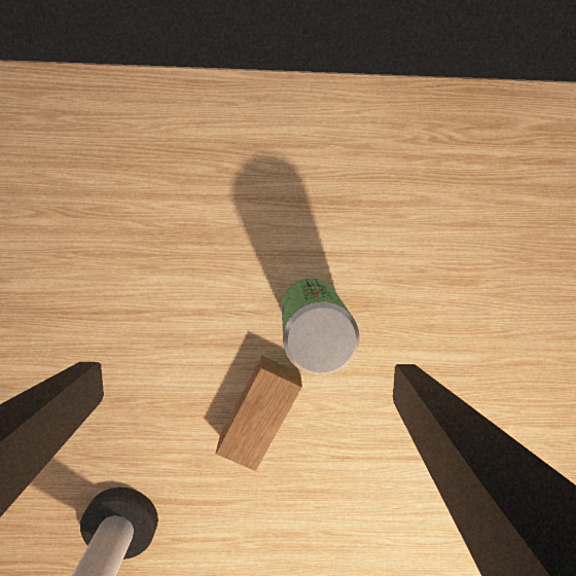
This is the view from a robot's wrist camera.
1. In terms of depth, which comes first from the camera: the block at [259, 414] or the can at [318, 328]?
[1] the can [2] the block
[1] the can
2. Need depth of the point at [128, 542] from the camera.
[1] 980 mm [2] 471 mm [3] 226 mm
[2] 471 mm
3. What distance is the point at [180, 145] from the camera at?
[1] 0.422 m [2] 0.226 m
[1] 0.422 m
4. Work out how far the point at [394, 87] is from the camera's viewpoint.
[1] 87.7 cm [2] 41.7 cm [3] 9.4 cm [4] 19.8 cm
[2] 41.7 cm
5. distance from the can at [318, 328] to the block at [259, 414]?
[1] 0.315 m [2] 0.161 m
[2] 0.161 m
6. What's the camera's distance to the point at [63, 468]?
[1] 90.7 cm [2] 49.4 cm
[2] 49.4 cm
